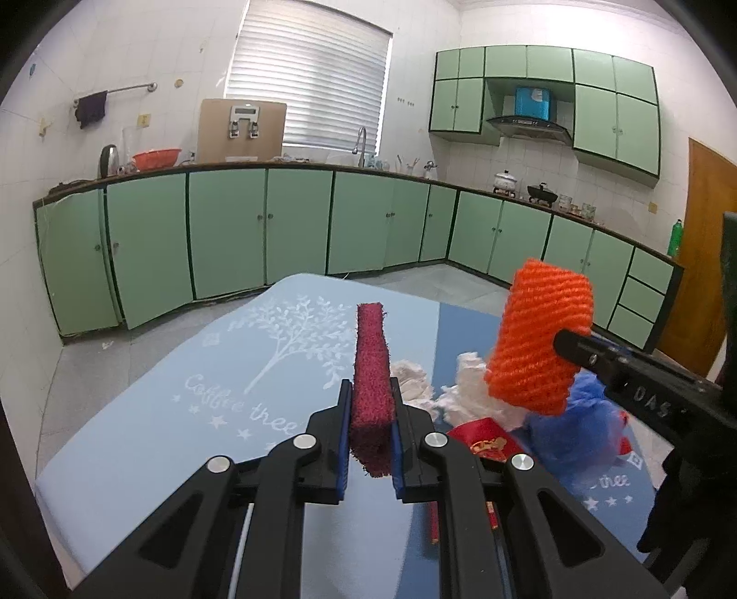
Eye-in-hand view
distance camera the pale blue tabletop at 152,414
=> around 18.9 cm
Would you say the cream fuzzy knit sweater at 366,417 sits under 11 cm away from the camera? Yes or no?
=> no cream fuzzy knit sweater in view
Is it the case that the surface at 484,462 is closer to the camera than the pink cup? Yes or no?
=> pink cup not visible
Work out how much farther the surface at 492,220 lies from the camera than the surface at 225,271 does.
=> around 77.8 cm
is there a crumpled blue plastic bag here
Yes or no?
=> yes
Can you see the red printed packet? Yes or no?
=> yes
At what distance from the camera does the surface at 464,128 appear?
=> around 213.5 cm
